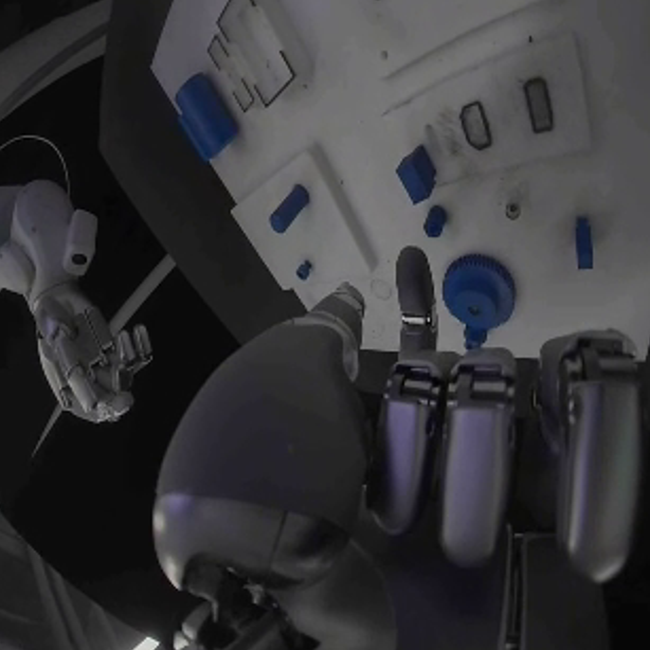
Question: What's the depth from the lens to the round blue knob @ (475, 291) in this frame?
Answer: 20 centimetres

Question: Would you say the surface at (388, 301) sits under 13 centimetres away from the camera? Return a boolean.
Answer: false

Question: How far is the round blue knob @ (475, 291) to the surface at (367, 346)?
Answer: 18 centimetres

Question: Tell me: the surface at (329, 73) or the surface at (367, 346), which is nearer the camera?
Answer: the surface at (329, 73)

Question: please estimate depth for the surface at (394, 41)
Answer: 13 centimetres

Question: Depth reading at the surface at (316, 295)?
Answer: 35 centimetres

